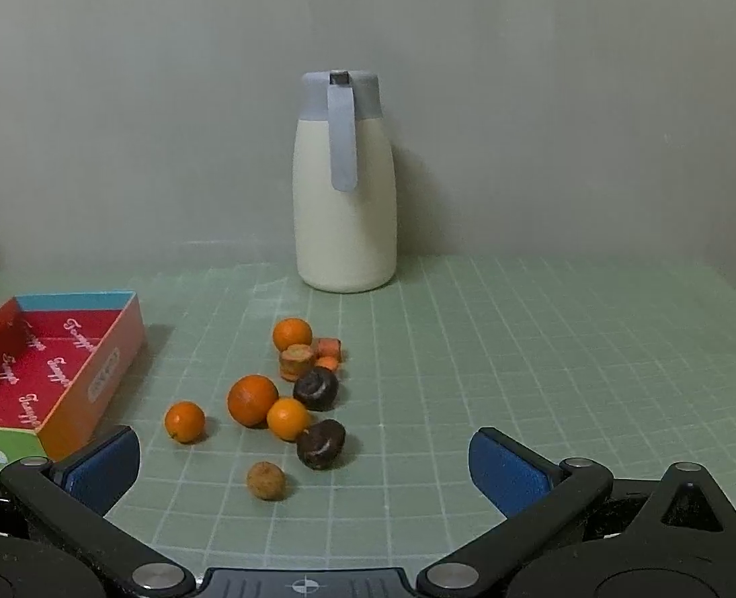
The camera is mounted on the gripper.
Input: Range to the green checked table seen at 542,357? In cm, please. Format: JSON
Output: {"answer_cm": 49.3}
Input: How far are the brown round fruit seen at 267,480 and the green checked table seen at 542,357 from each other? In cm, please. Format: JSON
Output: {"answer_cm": 30.7}
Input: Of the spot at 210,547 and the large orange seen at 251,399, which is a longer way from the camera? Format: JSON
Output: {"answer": "large orange seen at 251,399"}
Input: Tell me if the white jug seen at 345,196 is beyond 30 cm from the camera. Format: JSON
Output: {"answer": true}
